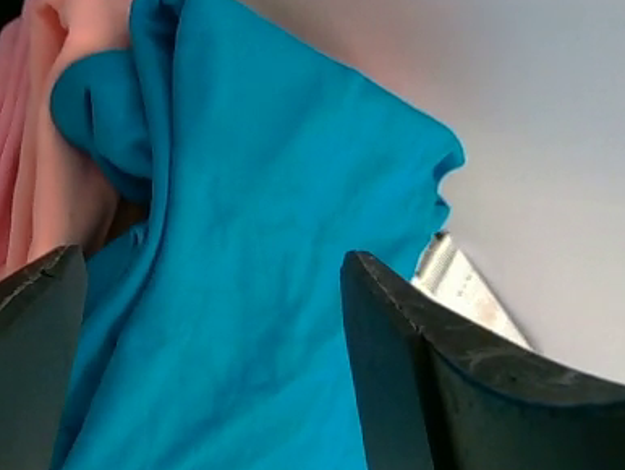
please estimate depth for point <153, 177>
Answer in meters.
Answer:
~0.188 meters.
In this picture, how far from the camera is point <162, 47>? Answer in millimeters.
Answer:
~195 millimeters.
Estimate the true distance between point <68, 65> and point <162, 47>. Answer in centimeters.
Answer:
~3.1 centimeters.
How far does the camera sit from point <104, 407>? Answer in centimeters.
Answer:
~18.8 centimeters.
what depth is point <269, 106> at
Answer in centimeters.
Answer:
~22.0 centimeters.
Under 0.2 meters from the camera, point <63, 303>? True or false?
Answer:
True.
